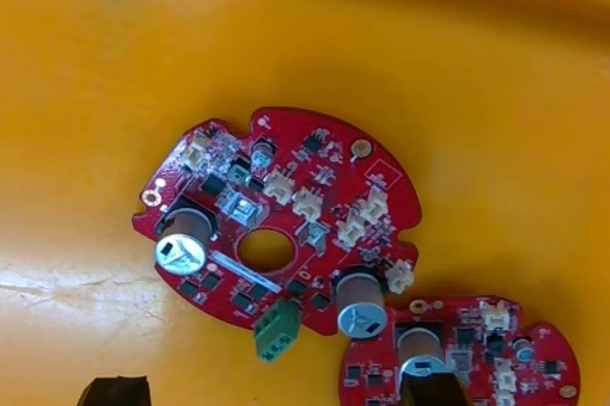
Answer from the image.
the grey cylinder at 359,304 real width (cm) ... 1.5
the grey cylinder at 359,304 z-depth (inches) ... 7.1
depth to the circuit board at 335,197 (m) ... 0.180
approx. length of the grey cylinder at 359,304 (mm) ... 21
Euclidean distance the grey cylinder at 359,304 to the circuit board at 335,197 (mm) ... 36
